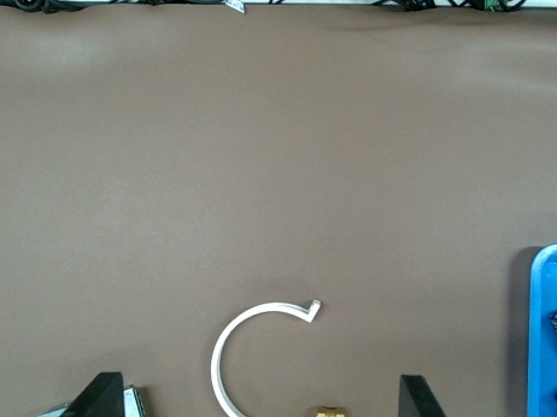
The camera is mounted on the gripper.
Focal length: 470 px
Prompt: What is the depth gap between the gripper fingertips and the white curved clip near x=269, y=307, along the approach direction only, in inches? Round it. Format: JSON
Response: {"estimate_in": 16}

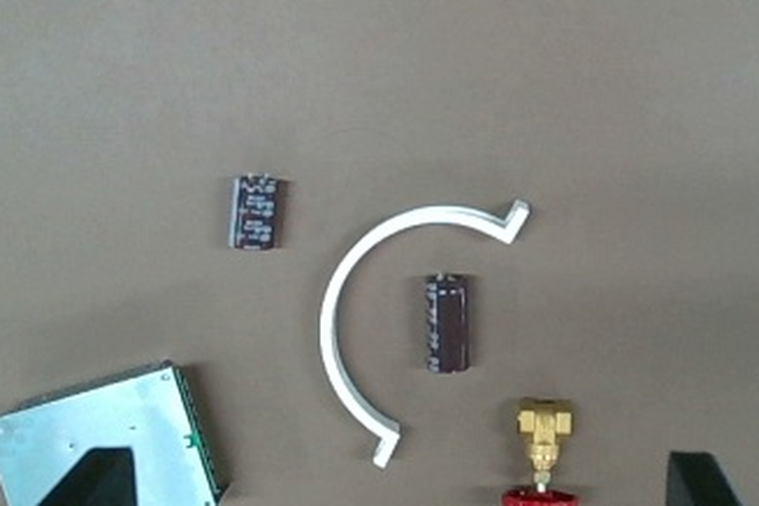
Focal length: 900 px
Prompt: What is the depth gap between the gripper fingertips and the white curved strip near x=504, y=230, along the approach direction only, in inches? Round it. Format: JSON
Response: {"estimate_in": 17}

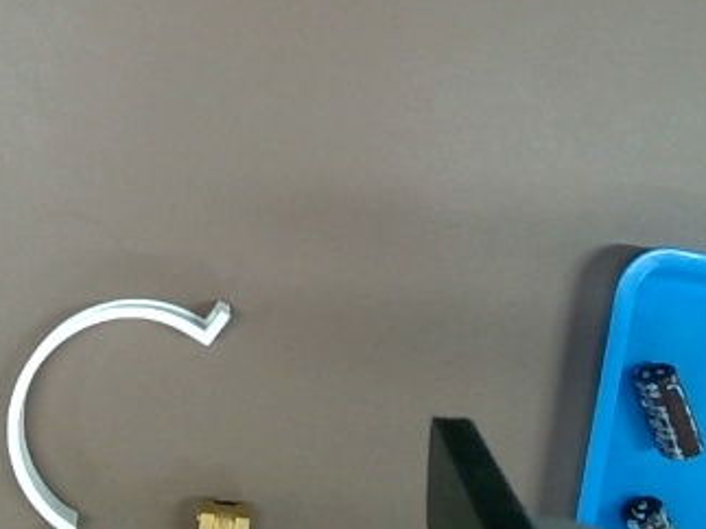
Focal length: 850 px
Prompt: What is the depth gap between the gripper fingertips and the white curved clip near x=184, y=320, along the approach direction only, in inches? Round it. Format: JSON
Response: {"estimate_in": 15}

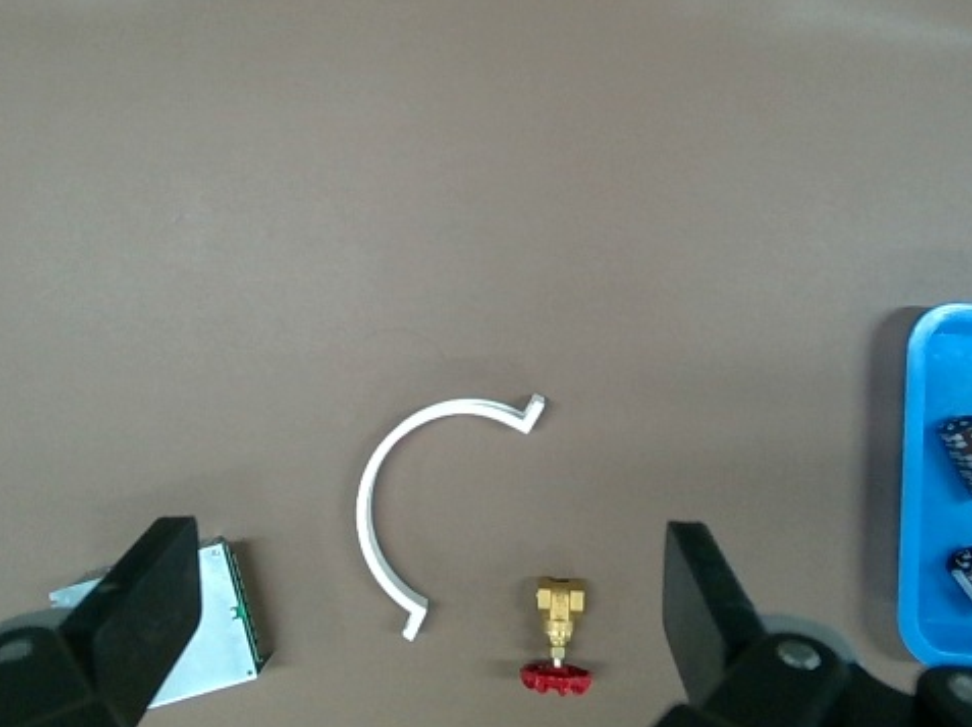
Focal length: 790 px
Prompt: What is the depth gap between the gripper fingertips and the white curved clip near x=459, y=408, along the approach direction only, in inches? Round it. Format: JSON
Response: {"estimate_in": 16}

